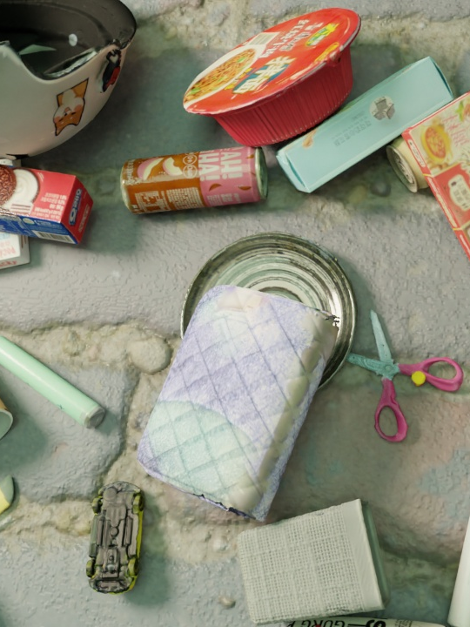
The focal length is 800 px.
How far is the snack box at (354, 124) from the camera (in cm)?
80.0
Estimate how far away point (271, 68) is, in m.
0.77
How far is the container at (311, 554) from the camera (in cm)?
69.9
